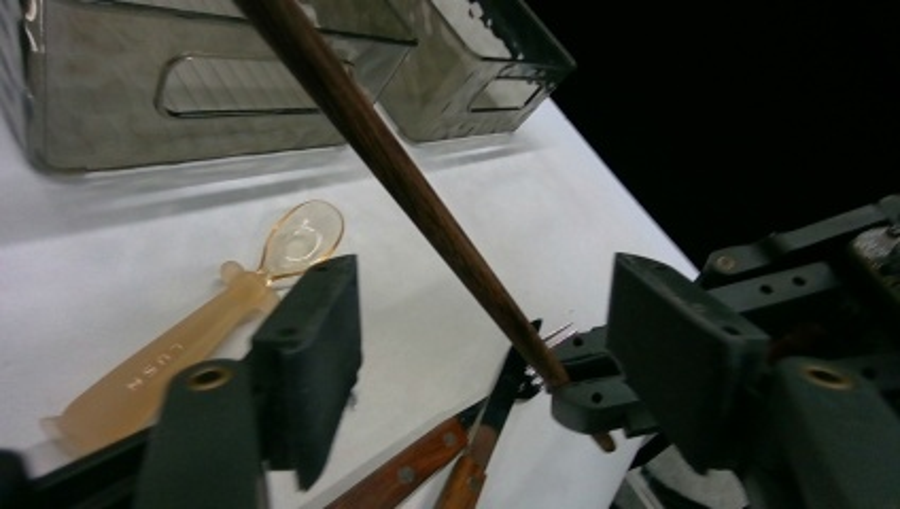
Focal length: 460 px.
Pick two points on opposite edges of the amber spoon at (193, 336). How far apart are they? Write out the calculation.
Actual span ~ 14.6 cm
Edge pixels: (65, 448), (339, 210)
Apparent span = sqrt((339 - 65)**2 + (448 - 210)**2) = 363 px
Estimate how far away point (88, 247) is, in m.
0.162
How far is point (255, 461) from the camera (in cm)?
4.8
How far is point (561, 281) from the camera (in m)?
0.331
